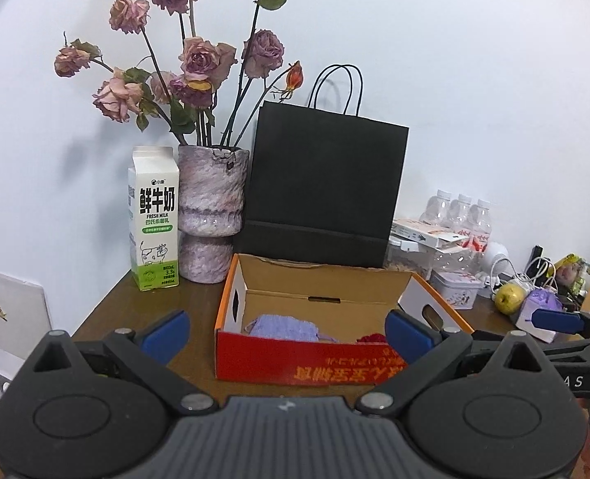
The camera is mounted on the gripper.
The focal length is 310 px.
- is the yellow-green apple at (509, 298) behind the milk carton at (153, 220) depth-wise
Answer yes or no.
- yes
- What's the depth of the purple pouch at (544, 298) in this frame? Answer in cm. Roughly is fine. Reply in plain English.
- The purple pouch at (544, 298) appears at a camera distance of 47 cm.
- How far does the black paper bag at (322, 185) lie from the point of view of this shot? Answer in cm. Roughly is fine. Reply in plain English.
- The range from the camera to the black paper bag at (322, 185) is 50 cm.
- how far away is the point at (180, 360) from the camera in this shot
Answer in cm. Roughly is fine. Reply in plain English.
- From the lens, the point at (180, 360) is about 33 cm away.
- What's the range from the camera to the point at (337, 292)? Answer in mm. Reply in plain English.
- The camera sees the point at (337, 292) at a depth of 541 mm.
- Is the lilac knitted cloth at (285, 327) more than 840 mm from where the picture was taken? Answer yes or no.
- no
